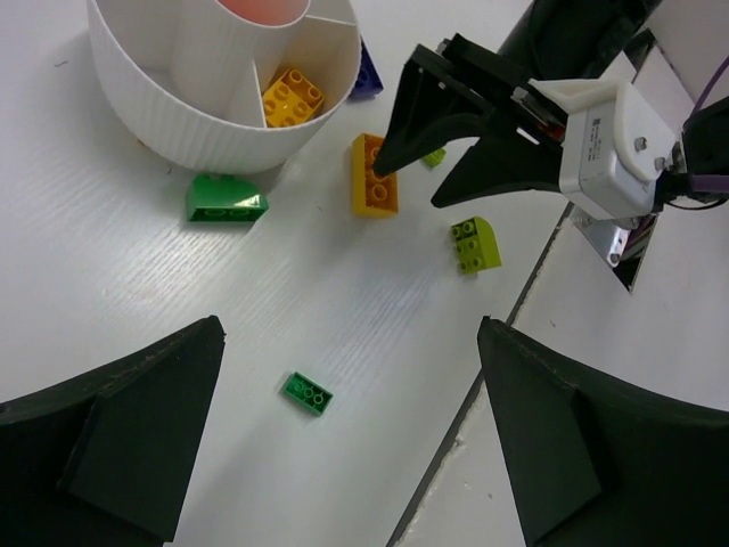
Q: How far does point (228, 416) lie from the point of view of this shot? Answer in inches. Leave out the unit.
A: 11.4
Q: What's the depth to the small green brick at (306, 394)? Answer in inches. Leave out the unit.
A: 12.2
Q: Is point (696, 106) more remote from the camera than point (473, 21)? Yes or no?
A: Yes
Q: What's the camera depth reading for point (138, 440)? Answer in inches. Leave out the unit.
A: 3.8
